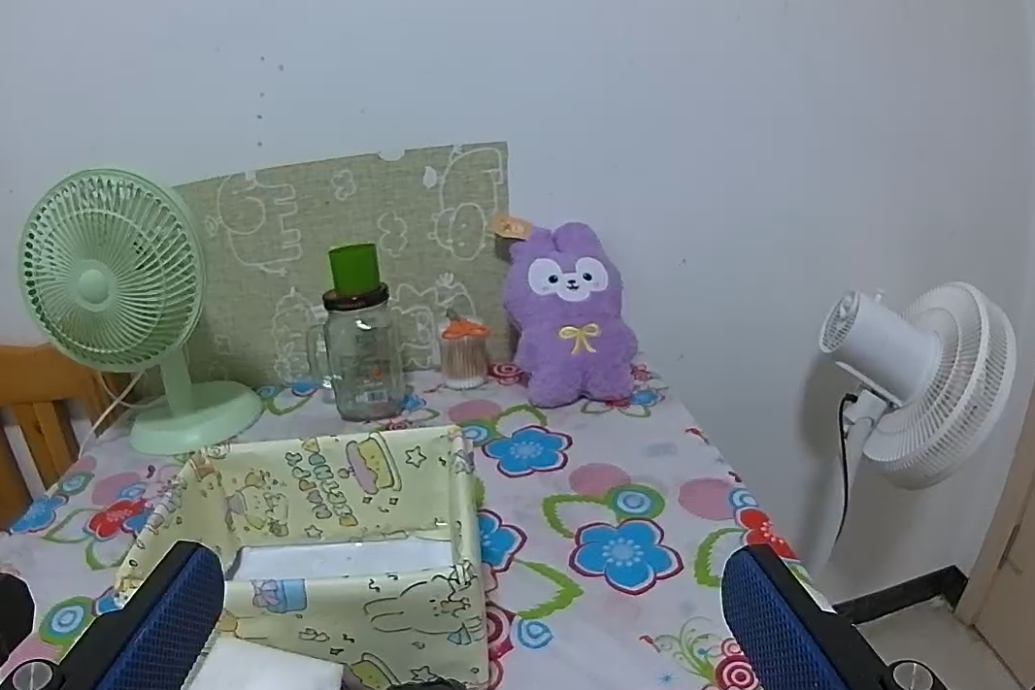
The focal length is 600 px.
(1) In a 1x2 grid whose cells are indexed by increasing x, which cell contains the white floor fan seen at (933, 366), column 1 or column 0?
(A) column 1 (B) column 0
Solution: A
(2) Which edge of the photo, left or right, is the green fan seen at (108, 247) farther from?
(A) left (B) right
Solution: B
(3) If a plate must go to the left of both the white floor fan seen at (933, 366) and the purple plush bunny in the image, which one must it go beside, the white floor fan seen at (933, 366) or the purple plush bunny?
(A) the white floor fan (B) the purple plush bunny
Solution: B
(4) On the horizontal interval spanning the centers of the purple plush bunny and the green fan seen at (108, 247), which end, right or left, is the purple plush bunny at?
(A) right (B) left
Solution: A
